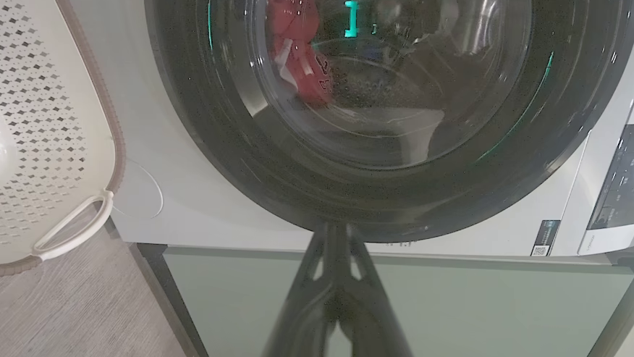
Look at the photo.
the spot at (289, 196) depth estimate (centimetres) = 49.0
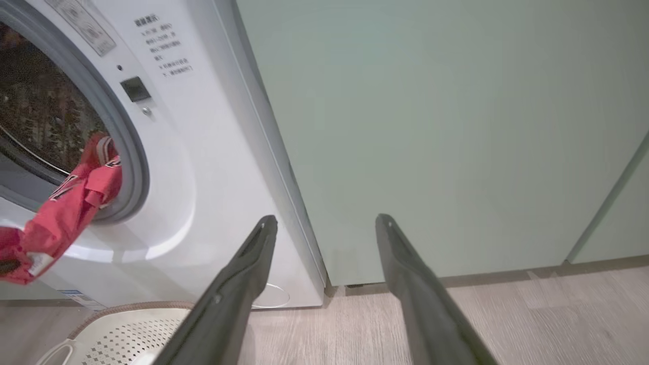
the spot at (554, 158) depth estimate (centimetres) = 29.4
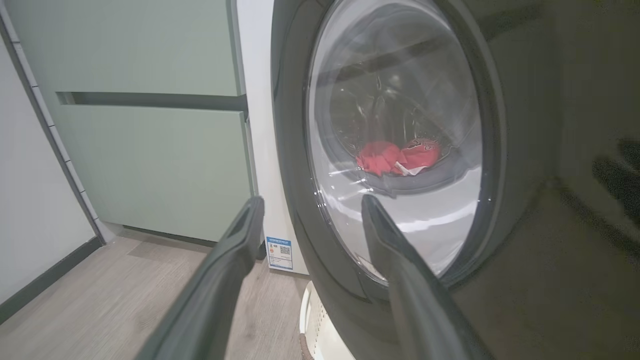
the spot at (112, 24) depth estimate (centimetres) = 47.3
